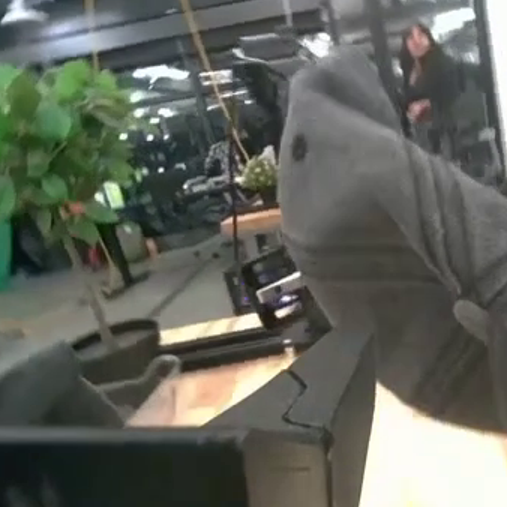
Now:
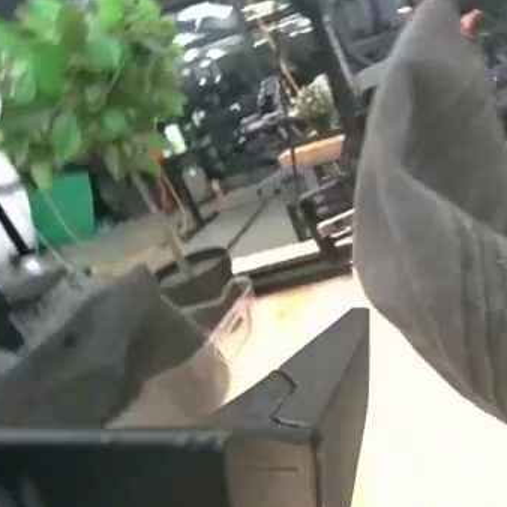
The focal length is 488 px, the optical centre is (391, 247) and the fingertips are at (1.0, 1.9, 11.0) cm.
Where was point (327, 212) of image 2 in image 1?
[266, 280]
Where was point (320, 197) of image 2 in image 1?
[259, 266]
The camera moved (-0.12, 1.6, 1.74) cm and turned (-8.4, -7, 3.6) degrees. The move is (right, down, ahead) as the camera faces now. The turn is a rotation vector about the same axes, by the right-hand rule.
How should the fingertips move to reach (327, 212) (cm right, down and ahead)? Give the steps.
In image 1: (266, 280)
Lens distortion: small
Corrected for the turn = (266, 280) rotated by (8.4, 7, -3.6) degrees = (328, 214)
Shift in y = 214 − 212 = 2 px, too small to triangulate
Estimated depth ≈ 35.8 cm
Right of the camera = (x − centre x) × depth / focal length = (327 − 391) × 35.8 / 488 = -4.7 cm
Down from the camera = (y − centre y) × depth / focal length = (212 − 247) × 35.8 / 488 = -2.6 cm
From the fingertips = (right, down, depth) − fingertips = (-4.7, -2.6, 35.8) − (1.0, 1.9, 11.0) = (-5.7, -4.5, 24.8) cm
Between the fingers? no
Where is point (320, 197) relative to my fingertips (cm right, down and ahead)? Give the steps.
In image 1: (259, 266)
Lens distortion: small
Corrected for the turn = (259, 266) rotated by (8.4, 7, -3.6) degrees = (320, 201)
Shift in y = 201 − 197 = 4 px, too small to triangulate
Estimated depth ≈ 35.6 cm
Right of the camera = (x − centre x) × depth / focal length = (320 − 391) × 35.6 / 488 = -5.2 cm
Down from the camera = (y − centre y) × depth / focal length = (197 − 247) × 35.6 / 488 = -3.6 cm
From the fingertips = (right, down, depth) − fingertips = (-5.2, -3.6, 35.6) − (1.0, 1.9, 11.0) = (-6.2, -5.5, 24.6) cm
Between the fingers? no
